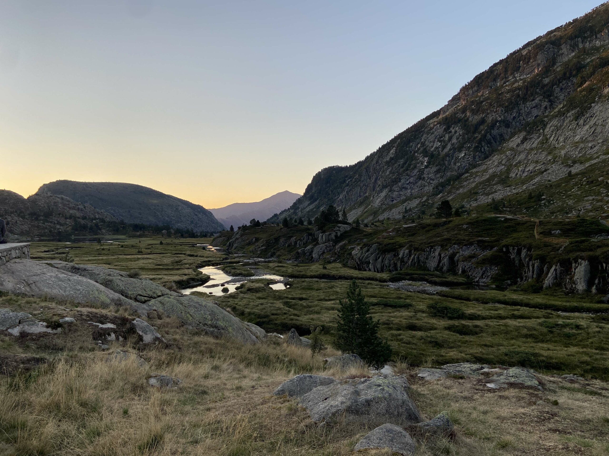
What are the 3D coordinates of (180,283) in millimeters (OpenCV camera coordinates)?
(-30844, 13810, 71750)

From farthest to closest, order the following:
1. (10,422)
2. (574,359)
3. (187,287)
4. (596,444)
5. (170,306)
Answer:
(187,287) → (574,359) → (170,306) → (596,444) → (10,422)

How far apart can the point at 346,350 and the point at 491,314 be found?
3432 centimetres

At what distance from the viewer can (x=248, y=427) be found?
22.6ft

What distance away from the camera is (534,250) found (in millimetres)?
67938

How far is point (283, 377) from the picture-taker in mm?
13656

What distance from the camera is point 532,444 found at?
25.1ft

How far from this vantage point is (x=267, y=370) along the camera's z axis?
1529cm

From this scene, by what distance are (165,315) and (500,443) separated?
19.4 m

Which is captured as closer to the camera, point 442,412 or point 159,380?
point 442,412

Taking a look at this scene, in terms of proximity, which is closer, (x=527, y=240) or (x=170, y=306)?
(x=170, y=306)

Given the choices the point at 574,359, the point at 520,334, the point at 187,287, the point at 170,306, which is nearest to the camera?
the point at 170,306

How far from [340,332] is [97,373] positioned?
23.1 m

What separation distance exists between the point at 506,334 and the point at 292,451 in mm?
42679

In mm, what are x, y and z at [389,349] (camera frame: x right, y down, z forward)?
(7225, 10396, 24656)

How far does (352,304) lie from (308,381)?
54.2 ft

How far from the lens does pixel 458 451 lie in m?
6.73

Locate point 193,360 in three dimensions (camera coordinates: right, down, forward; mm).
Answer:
(-5459, 6535, 14195)

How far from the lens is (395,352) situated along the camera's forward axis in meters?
31.8

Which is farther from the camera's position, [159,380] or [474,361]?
[474,361]

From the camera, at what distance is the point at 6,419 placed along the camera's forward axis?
20.2 ft

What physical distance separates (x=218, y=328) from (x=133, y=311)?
5.68 meters

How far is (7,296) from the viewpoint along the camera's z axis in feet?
50.8
